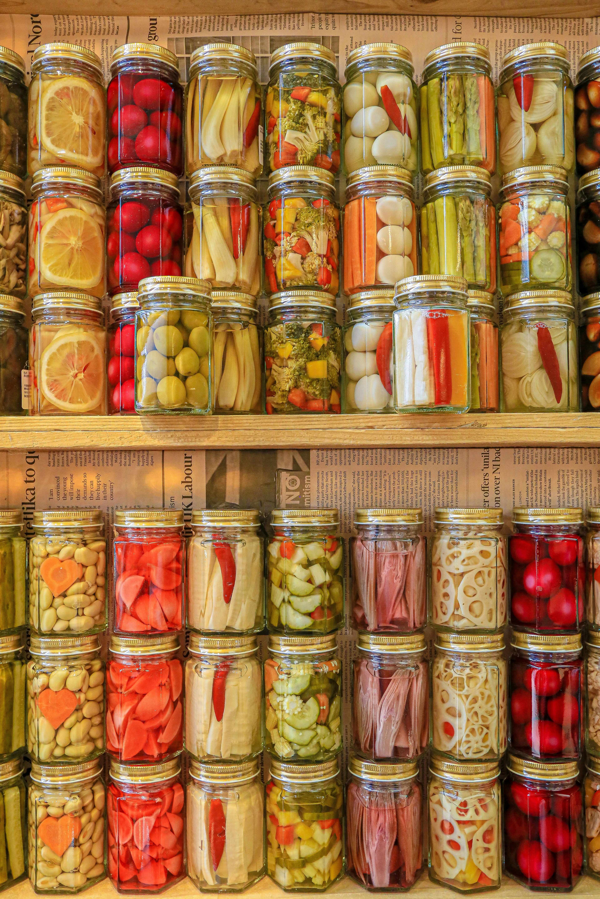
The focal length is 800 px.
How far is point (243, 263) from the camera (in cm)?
72.8
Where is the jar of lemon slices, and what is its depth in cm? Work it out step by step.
Position in the image: (67, 355)
Edges: (66, 290), (68, 414)
Size in the image = sqrt((68 - 66)^2 + (414 - 290)^2) = 124 px
Real size ≈ 11.2 cm
Depth = focal length * real size / size in the image = 800 * 11.2 / 124 = 72.3 cm
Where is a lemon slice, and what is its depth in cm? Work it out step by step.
Position in the image: (74, 120)
Edges: (64, 77), (85, 167)
Size in the image = sqrt((85 - 64)^2 + (167 - 77)^2) = 92 px
Real size ≈ 8.5 cm
Depth = focal length * real size / size in the image = 800 * 8.5 / 92 = 73.9 cm
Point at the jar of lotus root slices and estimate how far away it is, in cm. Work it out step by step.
Position in the image: (469, 696)
Edges: (468, 634), (470, 760)
Size in the image = sqrt((470 - 468)^2 + (760 - 634)^2) = 126 px
Real size ≈ 11.4 cm
Depth = focal length * real size / size in the image = 800 * 11.4 / 126 = 72.4 cm
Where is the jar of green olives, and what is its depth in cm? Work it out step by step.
Position in the image: (174, 346)
Edges: (174, 278), (174, 411)
Size in the image = 411 - 278 = 133 px
Real size ≈ 11.1 cm
Depth = focal length * real size / size in the image = 800 * 11.1 / 133 = 66.8 cm
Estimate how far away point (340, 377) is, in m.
0.73
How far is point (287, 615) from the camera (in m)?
0.72
